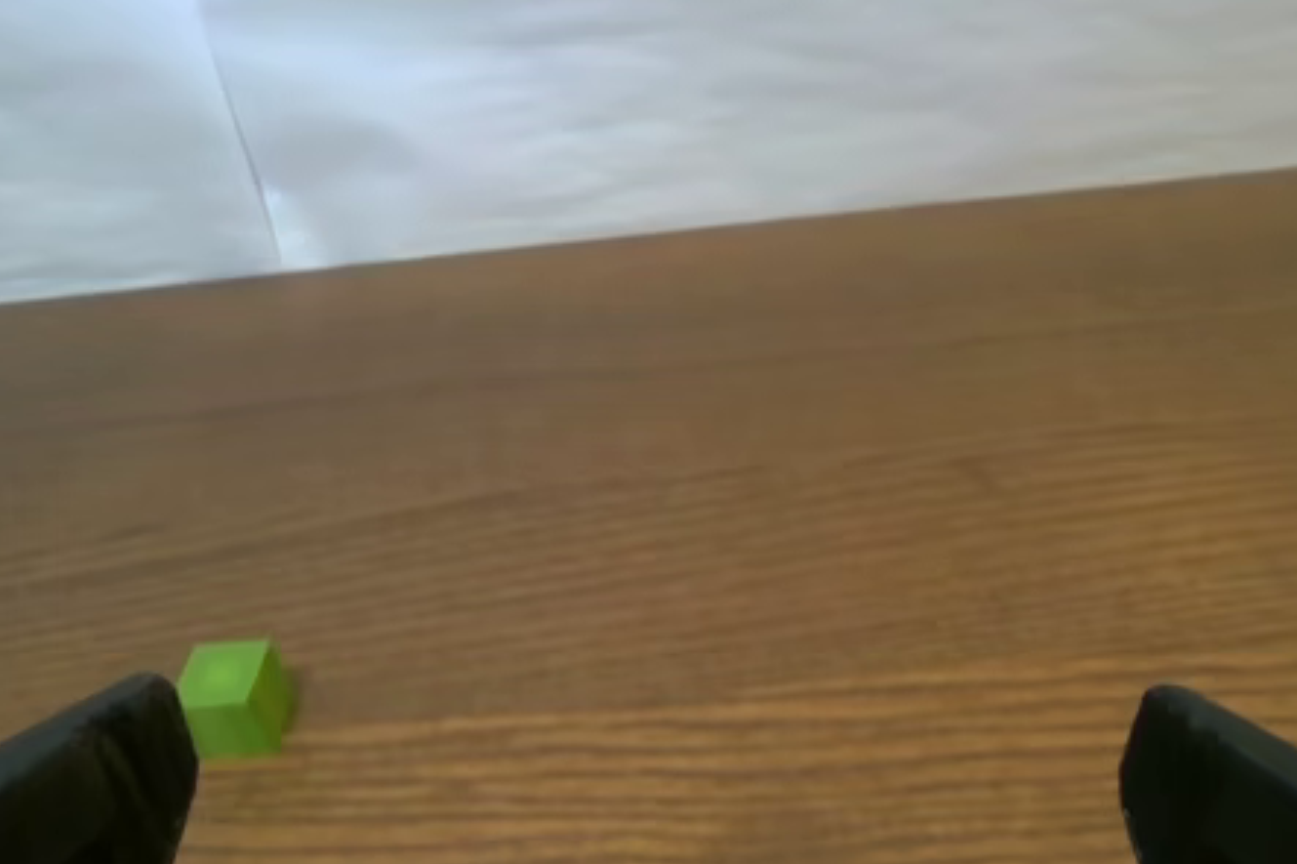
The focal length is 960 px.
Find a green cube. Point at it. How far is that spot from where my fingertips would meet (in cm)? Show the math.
Where the fingertips would meet: pixel (661, 724), depth ≈ 9.8 cm
Green cube: pixel (235, 689), depth ≈ 29.7 cm
Forward = object depth − fingertip depth = 29.7 − 9.8 = 19.9 cm
Right of the fingertips ≈ -13.2 cm
Down from the fingertips ≈ 4.9 cm
Straight-line distance = √(forward² + right² + down²) = √(19.9² + (-13.2)² + 4.9²) = 24.4 cm
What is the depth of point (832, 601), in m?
0.341
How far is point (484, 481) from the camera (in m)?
0.418
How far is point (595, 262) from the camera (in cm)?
59.1
